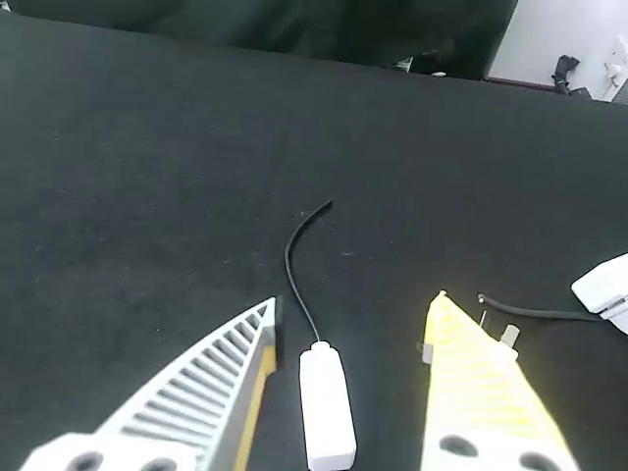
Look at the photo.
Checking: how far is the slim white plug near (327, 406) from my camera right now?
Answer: Its depth is about 19.3 centimetres.
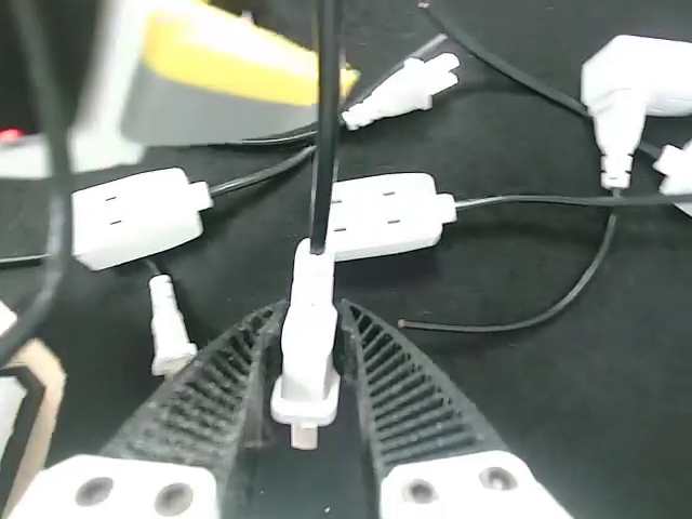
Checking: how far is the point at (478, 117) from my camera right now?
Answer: Its depth is about 22.4 centimetres.
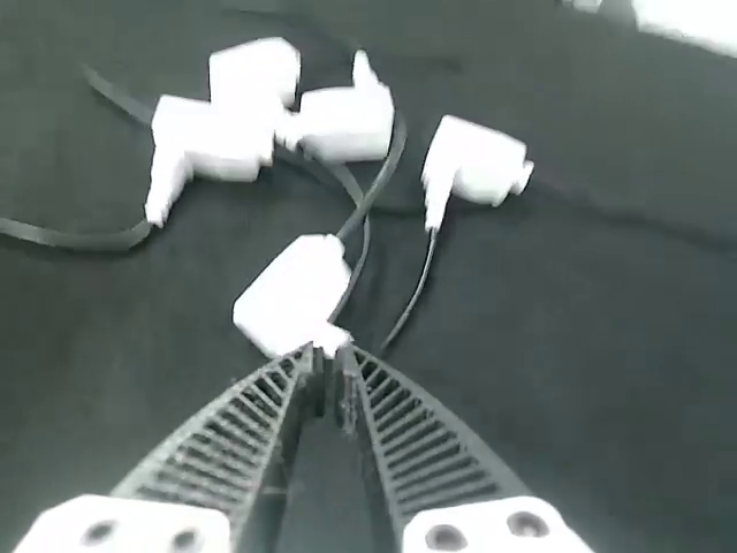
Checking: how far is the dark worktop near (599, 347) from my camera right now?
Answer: Its depth is about 25.1 centimetres.
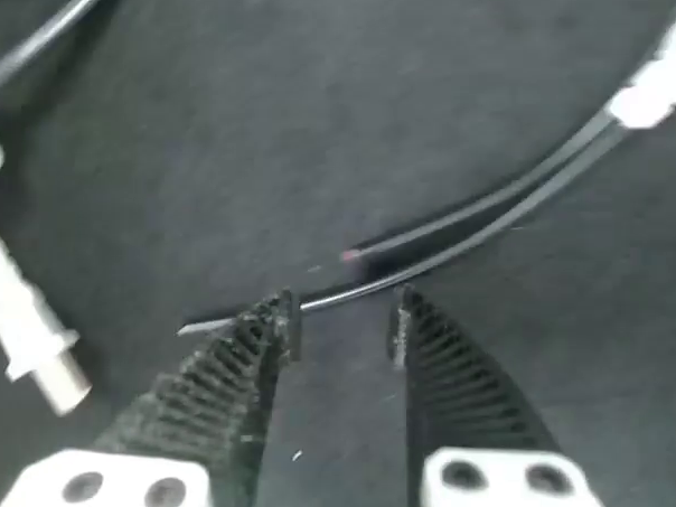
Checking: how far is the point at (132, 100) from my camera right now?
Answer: Its depth is about 13.0 centimetres.
